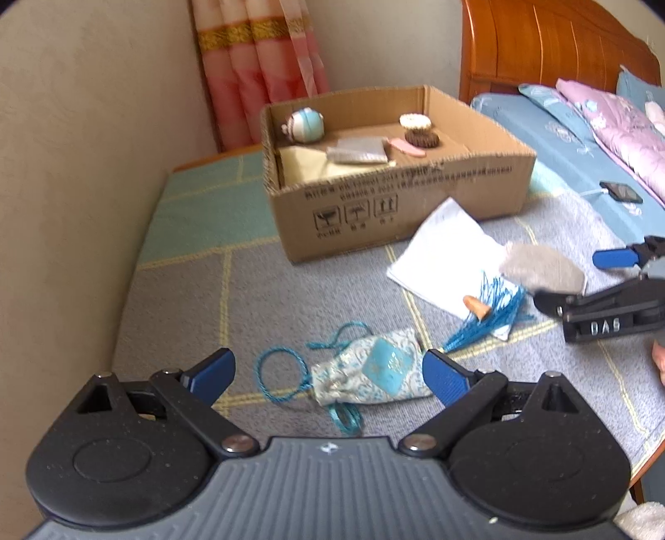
Question: distance from camera to the teal plush toy at (306, 125)?
Answer: About 36.7 centimeters.

Question: Who's closer to the camera, the pink curtain at (258, 71) or the beige wall at (83, 166)?
Answer: The beige wall.

Question: Is the blue-and-white drawstring pouch at (374, 374) more in the foreground than the surface at (497, 105)? Return a boolean.
Answer: True

Question: Need to know if the cardboard box at (416, 208) is further from the camera than the surface at (380, 121). Return a boolean.
Answer: False

